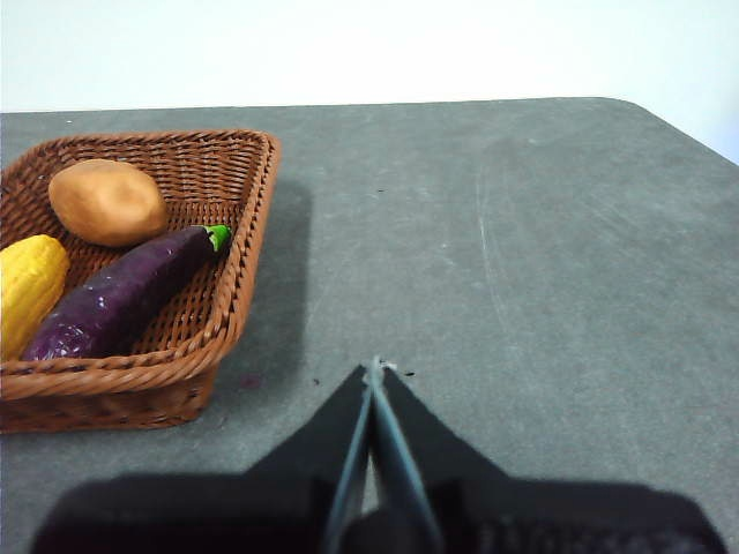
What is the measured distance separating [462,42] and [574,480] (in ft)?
1.96

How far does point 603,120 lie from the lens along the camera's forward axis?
2.139 ft

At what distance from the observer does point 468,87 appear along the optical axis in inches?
28.24

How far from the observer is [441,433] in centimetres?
9.3

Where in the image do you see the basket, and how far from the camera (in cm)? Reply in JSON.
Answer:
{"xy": [231, 276], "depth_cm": 25.8}

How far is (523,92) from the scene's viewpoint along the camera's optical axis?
729 millimetres

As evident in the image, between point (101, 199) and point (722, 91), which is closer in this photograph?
point (101, 199)

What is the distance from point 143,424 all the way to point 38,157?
0.26 meters

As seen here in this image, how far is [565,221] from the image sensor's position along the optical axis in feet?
1.44

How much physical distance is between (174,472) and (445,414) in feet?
0.43

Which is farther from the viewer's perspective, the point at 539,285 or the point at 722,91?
the point at 722,91

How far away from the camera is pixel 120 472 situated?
9.47 inches

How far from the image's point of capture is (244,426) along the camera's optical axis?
262 millimetres

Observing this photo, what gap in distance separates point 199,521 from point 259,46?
698 mm

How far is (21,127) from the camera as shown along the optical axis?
0.62 metres

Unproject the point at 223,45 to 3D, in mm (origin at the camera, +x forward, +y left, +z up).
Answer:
(656, 195, 289)

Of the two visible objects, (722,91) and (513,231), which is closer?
(513,231)

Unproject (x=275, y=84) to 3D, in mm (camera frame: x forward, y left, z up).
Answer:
(690, 136, 252)
